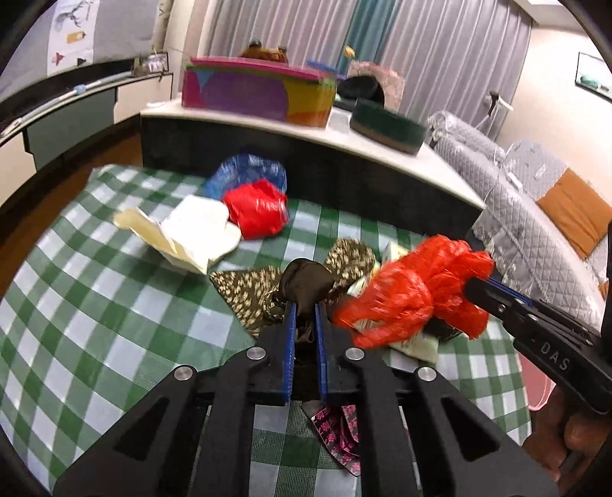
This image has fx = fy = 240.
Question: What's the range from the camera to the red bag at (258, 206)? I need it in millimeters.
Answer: ~254 millimeters

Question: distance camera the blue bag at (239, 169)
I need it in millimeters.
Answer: ~270 millimeters

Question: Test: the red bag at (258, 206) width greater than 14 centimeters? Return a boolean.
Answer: false

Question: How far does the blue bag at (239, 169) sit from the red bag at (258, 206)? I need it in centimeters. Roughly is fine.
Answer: ~6 centimeters

